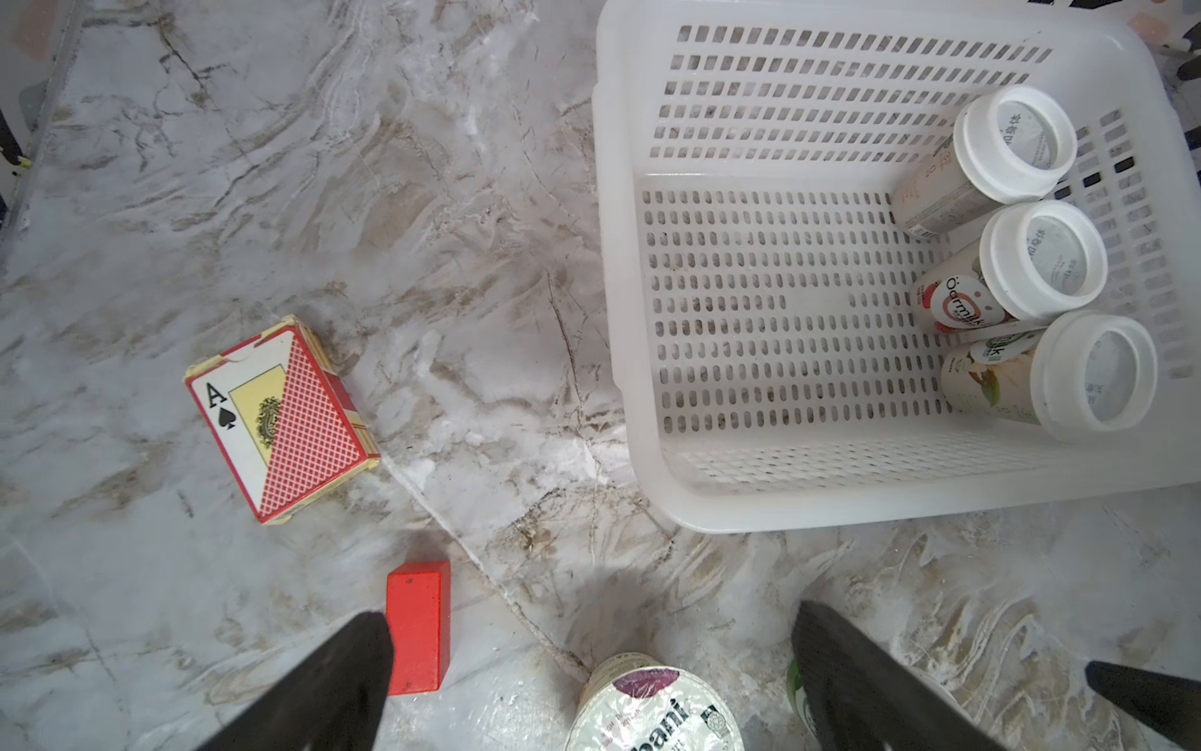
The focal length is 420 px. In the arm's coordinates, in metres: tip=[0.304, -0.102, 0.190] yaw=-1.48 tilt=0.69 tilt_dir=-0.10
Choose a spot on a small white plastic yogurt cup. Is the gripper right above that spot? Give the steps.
Small white plastic yogurt cup: pixel (1007, 154)
Spot straight below the gripper: (552, 534)
Offset right in the picture ≈ 0.248 m
Offset up in the picture ≈ 0.200 m
Picture right, in the arm's axes = (cos(yaw), sin(yaw)) = (cos(-1.48), sin(-1.48)) = (0.091, -0.996)
Picture up, in the arm's axes = (-sin(yaw), cos(yaw)) = (0.996, 0.091)
Move = offset right × picture right + offset up × picture up = 0.248 × (0.091, -0.996) + 0.200 × (0.996, 0.091) = (0.222, -0.229) m
New position = tip + move = (0.304, -0.102) + (0.222, -0.229) = (0.526, -0.331) m
Length of the move = √(0.222² + (-0.229)²) = 0.319 m
Lined up (within 0.02 m)? 0.319 ≥ 0.02, so no
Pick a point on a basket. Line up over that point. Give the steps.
Basket: pixel (769, 113)
Spot straight below the gripper: (552, 534)
Offset right in the picture ≈ 0.135 m
Offset up in the picture ≈ 0.254 m
Picture right, in the arm's axes = (cos(yaw), sin(yaw)) = (cos(-1.48), sin(-1.48)) = (0.091, -0.996)
Picture up, in the arm's axes = (-sin(yaw), cos(yaw)) = (0.996, 0.091)
Move = offset right × picture right + offset up × picture up = 0.135 × (0.091, -0.996) + 0.254 × (0.996, 0.091) = (0.265, -0.111) m
New position = tip + move = (0.304, -0.102) + (0.265, -0.111) = (0.569, -0.213) m
Length of the move = √(0.265² + (-0.111)²) = 0.287 m
Already lined up (within 0.02 m)? 0.287 ≥ 0.02, so no
